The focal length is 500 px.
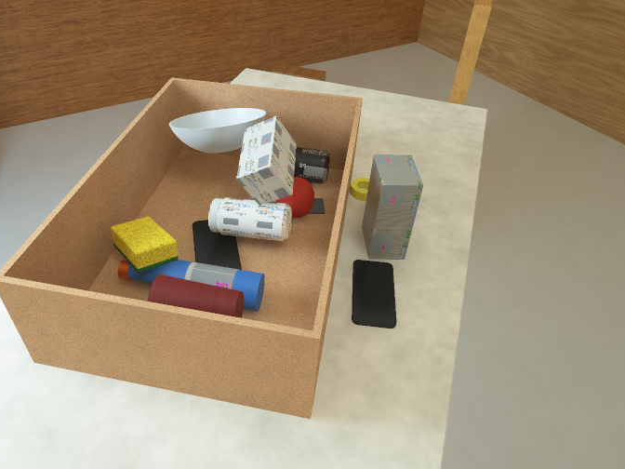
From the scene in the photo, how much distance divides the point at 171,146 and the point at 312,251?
1.342 ft

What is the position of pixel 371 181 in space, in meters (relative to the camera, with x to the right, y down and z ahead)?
(0.101, -0.091, 0.870)

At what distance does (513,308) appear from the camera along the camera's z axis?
1973 millimetres

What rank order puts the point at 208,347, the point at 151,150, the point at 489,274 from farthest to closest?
the point at 489,274, the point at 151,150, the point at 208,347

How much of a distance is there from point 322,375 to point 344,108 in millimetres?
544

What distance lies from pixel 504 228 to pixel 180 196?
176.6 centimetres

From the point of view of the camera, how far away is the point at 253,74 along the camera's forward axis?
1461 mm

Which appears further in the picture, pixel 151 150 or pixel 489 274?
pixel 489 274

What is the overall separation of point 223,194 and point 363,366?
46.5 centimetres

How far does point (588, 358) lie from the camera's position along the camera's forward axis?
1.82 meters

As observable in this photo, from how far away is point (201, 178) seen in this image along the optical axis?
3.427ft

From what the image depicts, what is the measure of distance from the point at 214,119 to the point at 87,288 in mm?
425

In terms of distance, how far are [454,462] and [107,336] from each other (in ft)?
4.05

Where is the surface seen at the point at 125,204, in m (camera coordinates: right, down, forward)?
(-0.339, -0.055, 0.876)

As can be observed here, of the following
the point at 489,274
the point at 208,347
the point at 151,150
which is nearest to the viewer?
the point at 208,347

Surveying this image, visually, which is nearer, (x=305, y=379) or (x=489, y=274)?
(x=305, y=379)

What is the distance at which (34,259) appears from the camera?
63.7 cm

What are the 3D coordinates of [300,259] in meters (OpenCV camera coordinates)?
(-0.021, 0.043, 0.877)

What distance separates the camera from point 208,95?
1028 millimetres

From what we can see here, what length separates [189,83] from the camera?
1017 mm

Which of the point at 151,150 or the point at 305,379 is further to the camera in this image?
the point at 151,150

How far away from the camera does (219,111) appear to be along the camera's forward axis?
1.01 metres

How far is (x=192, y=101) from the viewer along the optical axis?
104.4cm
